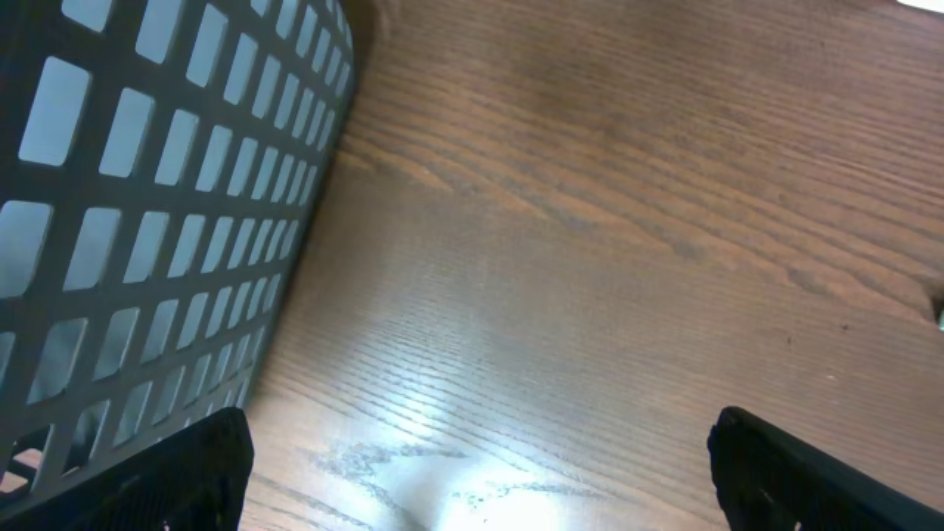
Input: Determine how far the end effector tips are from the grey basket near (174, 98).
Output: 148 mm
